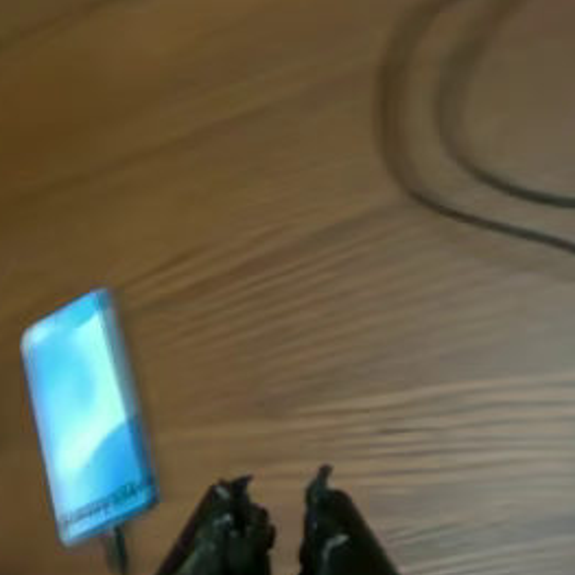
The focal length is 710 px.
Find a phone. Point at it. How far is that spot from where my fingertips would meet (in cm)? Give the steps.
Where the fingertips would meet: at (291, 523), depth ≈ 9.5 cm
Phone: at (73, 346), depth ≈ 50.1 cm
Ahead = object depth - fingertip depth = 50.1 - 9.5 = 40.6 cm
Right of the fingertips ≈ -15.5 cm
Down from the fingertips ≈ 2.4 cm
Total distance = √(ahead² + right² + down²) = √(40.6² + (-15.5)² + 2.4²) = 43.5 cm
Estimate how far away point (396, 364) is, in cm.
40.9
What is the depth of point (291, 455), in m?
0.418
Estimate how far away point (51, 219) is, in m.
0.558
